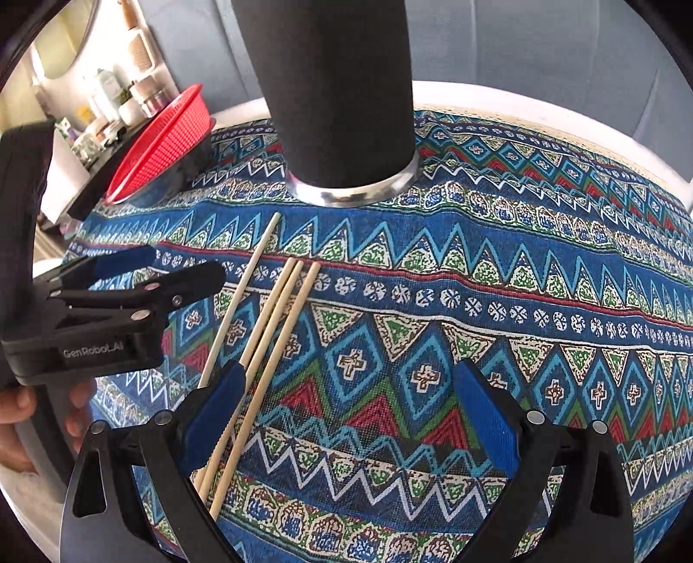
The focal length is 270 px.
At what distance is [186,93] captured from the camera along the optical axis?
22.9cm

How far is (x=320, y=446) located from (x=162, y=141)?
27.9cm

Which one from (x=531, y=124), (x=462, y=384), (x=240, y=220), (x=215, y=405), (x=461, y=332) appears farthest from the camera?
(x=531, y=124)

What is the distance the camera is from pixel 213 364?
138 millimetres

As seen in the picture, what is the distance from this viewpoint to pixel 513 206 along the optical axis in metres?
0.161

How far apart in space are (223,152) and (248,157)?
2.48 inches

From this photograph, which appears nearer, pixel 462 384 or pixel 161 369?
pixel 462 384

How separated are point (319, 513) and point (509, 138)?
33.9cm

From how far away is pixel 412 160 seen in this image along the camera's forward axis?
187 millimetres

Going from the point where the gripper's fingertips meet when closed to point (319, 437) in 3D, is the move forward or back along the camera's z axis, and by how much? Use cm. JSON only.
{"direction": "back", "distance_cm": 1.9}

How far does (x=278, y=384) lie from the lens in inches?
5.02

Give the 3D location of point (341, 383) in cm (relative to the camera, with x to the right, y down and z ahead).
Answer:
(-0.3, 4.6, 12.3)

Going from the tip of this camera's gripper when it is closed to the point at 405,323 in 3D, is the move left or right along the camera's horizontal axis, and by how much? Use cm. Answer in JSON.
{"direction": "right", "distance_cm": 2.9}

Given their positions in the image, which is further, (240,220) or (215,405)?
(240,220)

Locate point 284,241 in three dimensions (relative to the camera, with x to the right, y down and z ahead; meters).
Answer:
(-0.042, -0.033, 0.177)

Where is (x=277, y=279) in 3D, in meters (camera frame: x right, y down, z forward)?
(-0.041, -0.006, 0.156)

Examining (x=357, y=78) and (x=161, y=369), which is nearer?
(x=357, y=78)

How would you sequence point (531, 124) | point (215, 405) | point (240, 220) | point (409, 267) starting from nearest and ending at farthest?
point (215, 405), point (409, 267), point (240, 220), point (531, 124)

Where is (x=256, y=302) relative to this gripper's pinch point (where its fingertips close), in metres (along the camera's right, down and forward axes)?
(-0.055, -0.028, 0.026)

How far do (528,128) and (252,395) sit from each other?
0.375 metres

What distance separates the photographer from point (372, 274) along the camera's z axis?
15.2 centimetres

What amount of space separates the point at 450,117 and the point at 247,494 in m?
0.376

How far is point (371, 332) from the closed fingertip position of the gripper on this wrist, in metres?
0.019

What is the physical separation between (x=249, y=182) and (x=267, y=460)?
0.225m

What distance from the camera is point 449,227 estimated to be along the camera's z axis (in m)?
0.155

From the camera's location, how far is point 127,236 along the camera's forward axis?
0.236 meters

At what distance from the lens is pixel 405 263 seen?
0.150 m
